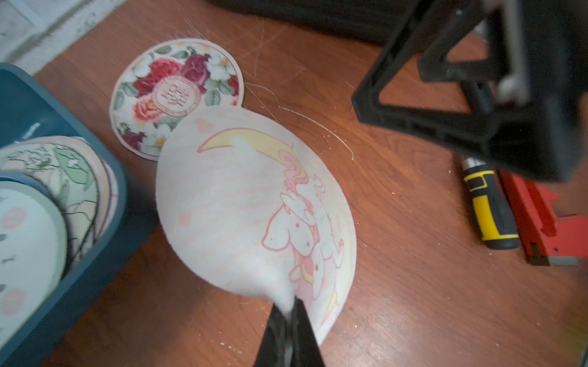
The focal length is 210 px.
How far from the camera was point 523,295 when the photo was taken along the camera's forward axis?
0.206 metres

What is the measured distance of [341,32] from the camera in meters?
0.287

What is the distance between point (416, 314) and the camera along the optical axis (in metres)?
0.205

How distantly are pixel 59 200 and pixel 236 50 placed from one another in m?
0.275

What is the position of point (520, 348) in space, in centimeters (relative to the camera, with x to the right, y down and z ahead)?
(22.0, 14.3, 19.6)

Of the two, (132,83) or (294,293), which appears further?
(132,83)

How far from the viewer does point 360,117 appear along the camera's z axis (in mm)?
108

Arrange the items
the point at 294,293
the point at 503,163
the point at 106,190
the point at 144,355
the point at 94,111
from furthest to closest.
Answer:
the point at 94,111, the point at 106,190, the point at 144,355, the point at 294,293, the point at 503,163

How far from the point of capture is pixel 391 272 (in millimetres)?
215

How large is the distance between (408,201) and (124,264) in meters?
0.319

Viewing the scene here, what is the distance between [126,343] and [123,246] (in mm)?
94

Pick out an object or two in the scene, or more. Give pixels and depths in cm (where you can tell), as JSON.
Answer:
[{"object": "pale pink coaster", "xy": [254, 204]}, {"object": "rose coaster", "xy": [178, 92], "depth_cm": 28.0}]

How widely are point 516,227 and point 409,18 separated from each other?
0.231 metres

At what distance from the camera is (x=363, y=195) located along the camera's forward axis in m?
0.235

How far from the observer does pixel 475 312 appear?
0.204m

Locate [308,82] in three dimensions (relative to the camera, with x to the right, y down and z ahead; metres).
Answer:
(0.025, -0.132, 0.276)

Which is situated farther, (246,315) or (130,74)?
(130,74)

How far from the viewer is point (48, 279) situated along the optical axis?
7.81 inches
